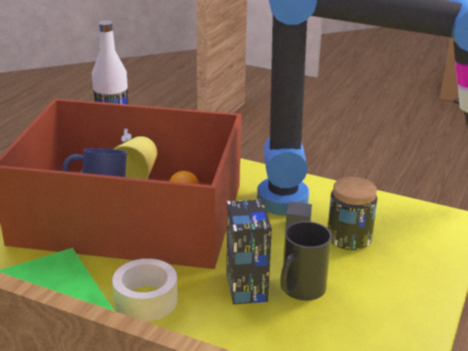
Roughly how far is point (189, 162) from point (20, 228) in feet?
1.27

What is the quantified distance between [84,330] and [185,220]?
56.7 cm

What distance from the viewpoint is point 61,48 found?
397.2 cm

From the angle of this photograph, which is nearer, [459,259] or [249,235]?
[249,235]

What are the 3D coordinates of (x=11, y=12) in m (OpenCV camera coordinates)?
(-1.184, -0.865, 3.779)

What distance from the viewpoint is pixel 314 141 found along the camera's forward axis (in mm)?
3246

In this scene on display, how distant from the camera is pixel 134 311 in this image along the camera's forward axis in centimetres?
114.6

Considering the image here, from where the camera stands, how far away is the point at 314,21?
3769 mm

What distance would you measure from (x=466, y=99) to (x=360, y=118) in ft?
7.00

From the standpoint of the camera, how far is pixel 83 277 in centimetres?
121.8

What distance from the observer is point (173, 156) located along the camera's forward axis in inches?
59.68

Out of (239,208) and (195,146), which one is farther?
(195,146)

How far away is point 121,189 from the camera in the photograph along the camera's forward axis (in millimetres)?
1224

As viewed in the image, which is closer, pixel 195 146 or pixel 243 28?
pixel 195 146

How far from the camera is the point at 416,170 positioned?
3024mm

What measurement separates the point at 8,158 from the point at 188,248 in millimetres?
368

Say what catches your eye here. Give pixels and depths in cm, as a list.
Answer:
- mug (306, 260): 116.5 cm

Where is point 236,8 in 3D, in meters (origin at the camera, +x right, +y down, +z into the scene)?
(0.012, -0.762, 3.243)
